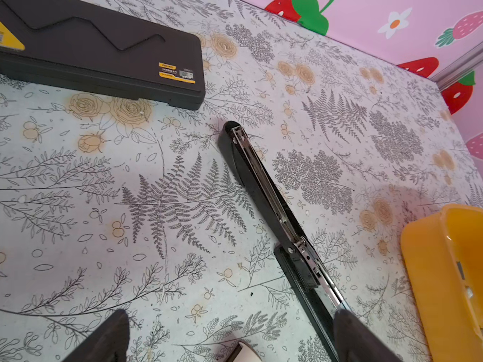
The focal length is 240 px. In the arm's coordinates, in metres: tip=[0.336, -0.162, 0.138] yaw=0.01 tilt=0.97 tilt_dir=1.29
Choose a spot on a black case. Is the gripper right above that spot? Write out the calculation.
Black case: at (94, 49)
Spot straight below the gripper: (171, 316)
Offset right in the image ≈ -0.102 m
Offset up in the image ≈ 0.218 m
Image right, in the arm's axes = (cos(yaw), sin(yaw)) = (cos(0.01), sin(0.01)) = (1.000, 0.010)
Image up, in the arm's axes = (-sin(yaw), cos(yaw)) = (-0.010, 1.000)
Move = offset right × image right + offset up × image up = -0.102 × (1.000, 0.010) + 0.218 × (-0.010, 1.000) = (-0.104, 0.217) m
Target = tip + move = (0.336, -0.162) + (-0.104, 0.217) = (0.232, 0.055) m
Distance to move = √((-0.104)² + 0.217²) = 0.241 m
Lined up (within 0.02 m)? 0.241 ≥ 0.02, so no
